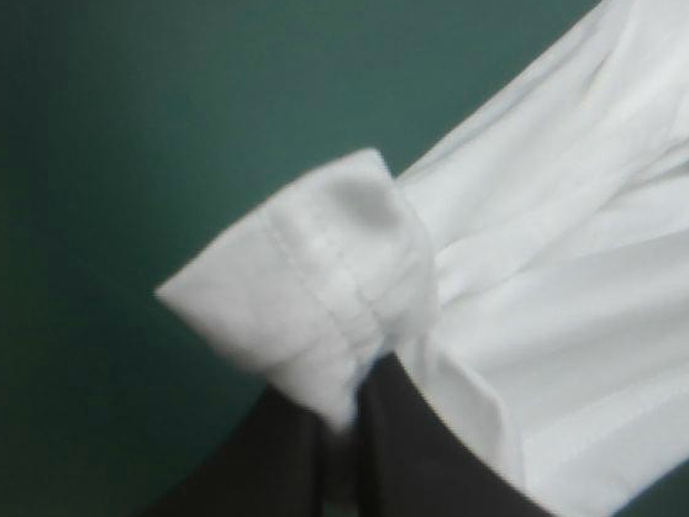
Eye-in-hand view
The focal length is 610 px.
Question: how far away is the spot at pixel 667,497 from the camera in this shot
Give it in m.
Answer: 0.312

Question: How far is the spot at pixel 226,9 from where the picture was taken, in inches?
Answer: 14.1

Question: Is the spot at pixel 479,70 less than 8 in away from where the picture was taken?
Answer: no

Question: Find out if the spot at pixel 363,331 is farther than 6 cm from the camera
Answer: yes

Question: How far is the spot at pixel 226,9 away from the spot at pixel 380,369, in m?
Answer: 0.316

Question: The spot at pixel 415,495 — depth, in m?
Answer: 0.069

